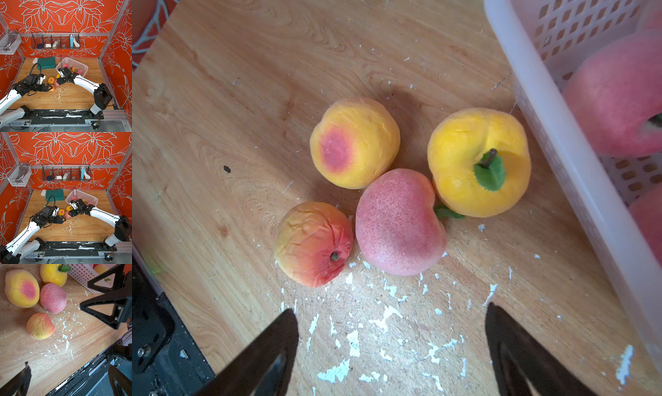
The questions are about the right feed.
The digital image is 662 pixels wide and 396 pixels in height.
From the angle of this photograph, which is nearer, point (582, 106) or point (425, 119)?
point (582, 106)

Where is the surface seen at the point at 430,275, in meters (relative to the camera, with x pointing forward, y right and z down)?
(0.221, 0.033, 0.071)

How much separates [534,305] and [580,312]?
0.112ft

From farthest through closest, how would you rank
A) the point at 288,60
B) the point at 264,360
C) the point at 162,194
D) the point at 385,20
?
the point at 162,194, the point at 288,60, the point at 385,20, the point at 264,360

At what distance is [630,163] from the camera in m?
0.188

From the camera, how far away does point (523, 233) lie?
0.207 metres

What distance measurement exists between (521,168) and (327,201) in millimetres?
196

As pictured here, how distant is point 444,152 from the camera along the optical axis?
0.538 ft

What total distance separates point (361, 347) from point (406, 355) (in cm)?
4.6

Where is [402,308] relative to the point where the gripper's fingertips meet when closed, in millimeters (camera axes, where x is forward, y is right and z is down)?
(127, 7, 53)

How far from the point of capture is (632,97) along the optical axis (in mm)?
135

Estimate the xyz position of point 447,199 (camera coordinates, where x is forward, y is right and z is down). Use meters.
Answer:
(0.173, 0.038, 0.001)

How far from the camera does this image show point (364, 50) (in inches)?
10.64

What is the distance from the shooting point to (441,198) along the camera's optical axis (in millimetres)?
177

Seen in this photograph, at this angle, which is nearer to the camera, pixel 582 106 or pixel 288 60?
pixel 582 106

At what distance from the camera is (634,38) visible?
140mm

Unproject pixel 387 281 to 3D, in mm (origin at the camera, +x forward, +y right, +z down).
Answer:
(230, -11, 79)

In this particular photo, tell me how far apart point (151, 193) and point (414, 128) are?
403 millimetres

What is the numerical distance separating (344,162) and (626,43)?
20.2 cm

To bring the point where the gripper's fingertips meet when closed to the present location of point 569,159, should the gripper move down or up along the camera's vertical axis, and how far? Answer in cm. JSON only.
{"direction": "up", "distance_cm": 6.6}

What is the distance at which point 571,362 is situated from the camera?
0.615 ft

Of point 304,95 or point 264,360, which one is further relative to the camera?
point 304,95

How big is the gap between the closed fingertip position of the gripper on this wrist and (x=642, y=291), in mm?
106

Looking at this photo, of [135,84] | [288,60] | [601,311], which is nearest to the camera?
[601,311]

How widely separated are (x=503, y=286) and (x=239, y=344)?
0.300 metres

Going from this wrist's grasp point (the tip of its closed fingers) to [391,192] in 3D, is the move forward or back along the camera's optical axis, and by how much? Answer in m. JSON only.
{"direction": "forward", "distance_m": 0.069}

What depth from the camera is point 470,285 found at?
21.1 cm
